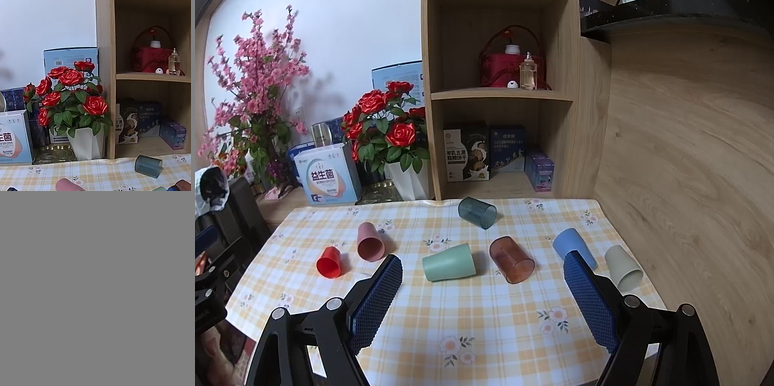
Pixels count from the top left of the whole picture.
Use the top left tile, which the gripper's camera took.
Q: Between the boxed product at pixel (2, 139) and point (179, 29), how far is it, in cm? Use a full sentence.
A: A string stretched from point (179, 29) to the boxed product at pixel (2, 139) would measure 105.1 centimeters.
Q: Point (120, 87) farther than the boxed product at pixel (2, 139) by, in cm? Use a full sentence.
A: The camera's distance to point (120, 87) is greater than its distance to the boxed product at pixel (2, 139) by 29.9 centimeters.
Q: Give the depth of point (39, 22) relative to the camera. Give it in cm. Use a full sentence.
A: Measured from the camera, point (39, 22) is 93.1 centimeters away.
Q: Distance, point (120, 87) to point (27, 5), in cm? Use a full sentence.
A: distance from point (120, 87) to point (27, 5) is roughly 73.3 centimeters
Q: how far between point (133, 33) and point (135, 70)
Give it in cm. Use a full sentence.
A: The segment joining point (133, 33) and point (135, 70) has a length of 23.1 centimeters.
